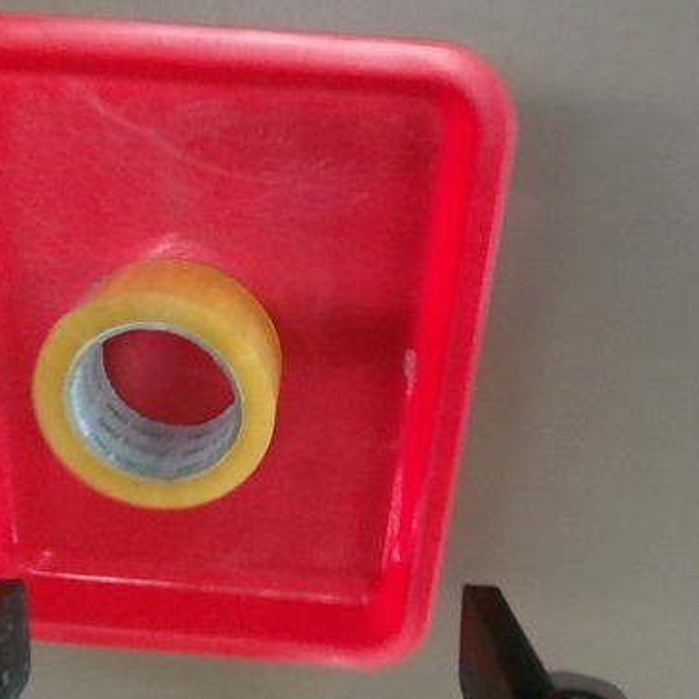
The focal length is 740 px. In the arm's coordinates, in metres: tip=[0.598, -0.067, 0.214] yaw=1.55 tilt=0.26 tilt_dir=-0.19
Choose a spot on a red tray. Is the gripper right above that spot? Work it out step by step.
Red tray: pixel (326, 168)
Going straight down, the gripper lands at: (292, 295)
Gap right in the image ≈ 0.017 m
Gap up in the image ≈ 0.062 m
Image right, in the arm's axes = (cos(yaw), sin(yaw)) = (cos(1.55), sin(1.55)) = (0.021, 1.000)
Image up, in the arm's axes = (-sin(yaw), cos(yaw)) = (-1.000, 0.021)
Move = gap right × image right + gap up × image up = 0.017 × (0.021, 1.000) + 0.062 × (-1.000, 0.021) = (-0.062, 0.018) m
Target = tip + move = (0.598, -0.067) + (-0.062, 0.018) = (0.536, -0.049) m
Distance to move = √((-0.062)² + 0.018²) = 0.065 m
Lined up (within 0.02 m)? 0.065 ≥ 0.02, so no
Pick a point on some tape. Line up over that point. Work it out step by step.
Tape: pixel (139, 459)
Going straight down, the gripper lands at: (292, 295)
Gap right in the image ≈ -0.075 m
Gap up in the image ≈ -0.076 m
Image right, in the arm's axes = (cos(yaw), sin(yaw)) = (cos(1.55), sin(1.55)) = (0.021, 1.000)
Image up, in the arm's axes = (-sin(yaw), cos(yaw)) = (-1.000, 0.021)
Move = gap right × image right + gap up × image up = -0.075 × (0.021, 1.000) + (-0.076) × (-1.000, 0.021) = (0.074, -0.077) m
Target = tip + move = (0.598, -0.067) + (0.074, -0.077) = (0.672, -0.144) m
Distance to move = √(0.074² + (-0.077)²) = 0.107 m
Lined up before the move (within 0.02 m)? 0.107 ≥ 0.02, so no
